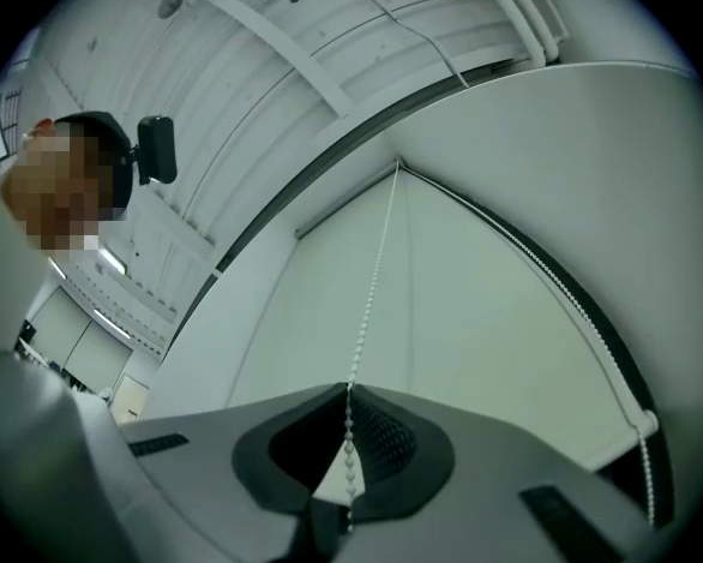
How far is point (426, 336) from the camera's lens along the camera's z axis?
27.2 centimetres

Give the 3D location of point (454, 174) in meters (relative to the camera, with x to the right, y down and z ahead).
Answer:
(0.269, -0.284, 0.409)

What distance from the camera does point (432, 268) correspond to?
1.159 feet

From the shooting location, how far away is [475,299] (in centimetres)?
25.7

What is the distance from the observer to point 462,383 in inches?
7.79

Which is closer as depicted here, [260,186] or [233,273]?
[233,273]

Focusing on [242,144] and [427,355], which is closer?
[427,355]

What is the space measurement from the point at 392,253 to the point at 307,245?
2.072 ft

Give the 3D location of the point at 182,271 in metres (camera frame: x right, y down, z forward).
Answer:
(-2.205, -0.158, 1.867)

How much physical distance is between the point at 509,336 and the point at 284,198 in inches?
65.56

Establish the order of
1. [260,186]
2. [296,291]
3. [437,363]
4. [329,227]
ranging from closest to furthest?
[437,363] → [296,291] → [329,227] → [260,186]

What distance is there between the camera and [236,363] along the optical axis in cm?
52.5

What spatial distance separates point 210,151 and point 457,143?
1868 millimetres

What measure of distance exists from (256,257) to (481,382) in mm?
928

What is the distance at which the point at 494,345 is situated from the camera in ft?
0.66

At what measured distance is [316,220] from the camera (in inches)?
45.01

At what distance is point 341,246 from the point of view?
685mm

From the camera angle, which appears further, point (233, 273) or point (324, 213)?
point (324, 213)

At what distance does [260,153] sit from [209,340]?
56.74 inches

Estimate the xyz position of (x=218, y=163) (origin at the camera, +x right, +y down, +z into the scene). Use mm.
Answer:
(-1143, -1043, 1226)

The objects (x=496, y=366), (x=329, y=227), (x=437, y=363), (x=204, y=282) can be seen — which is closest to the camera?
(x=496, y=366)

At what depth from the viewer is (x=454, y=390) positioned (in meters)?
0.20

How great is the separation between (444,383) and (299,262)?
2.612 feet
